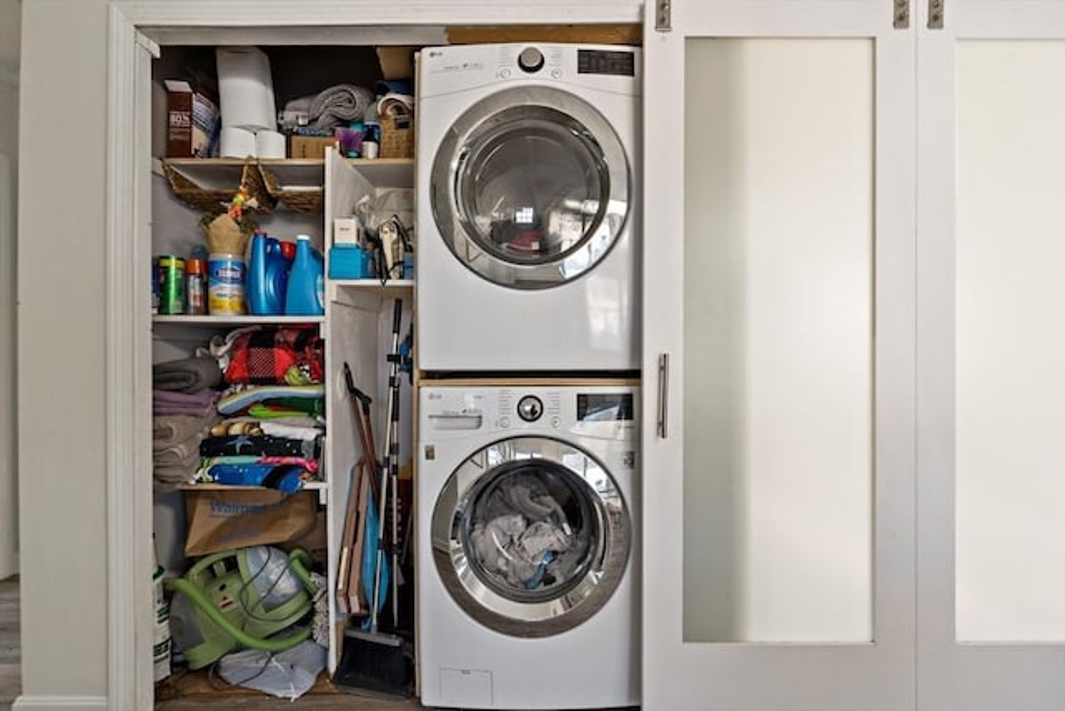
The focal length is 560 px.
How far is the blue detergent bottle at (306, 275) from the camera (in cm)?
182.0
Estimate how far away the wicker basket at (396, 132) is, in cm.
195.3
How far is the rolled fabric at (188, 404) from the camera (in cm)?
180.7
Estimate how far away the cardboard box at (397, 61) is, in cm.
192.1
